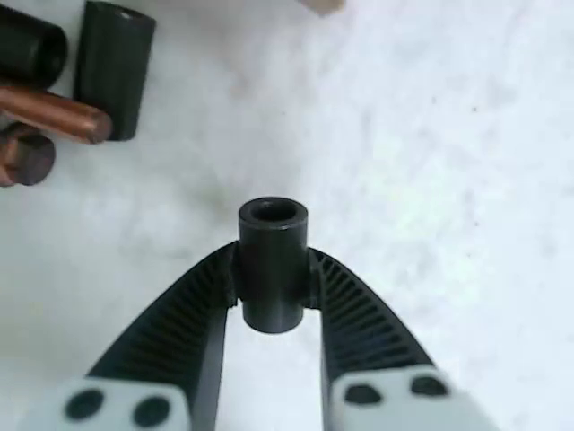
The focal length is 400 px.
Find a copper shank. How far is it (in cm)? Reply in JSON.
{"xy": [49, 108], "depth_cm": 10.8}
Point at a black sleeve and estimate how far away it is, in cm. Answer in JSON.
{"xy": [273, 270], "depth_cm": 11.3}
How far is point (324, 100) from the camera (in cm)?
12.5
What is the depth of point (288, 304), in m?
0.118
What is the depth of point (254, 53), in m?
0.120
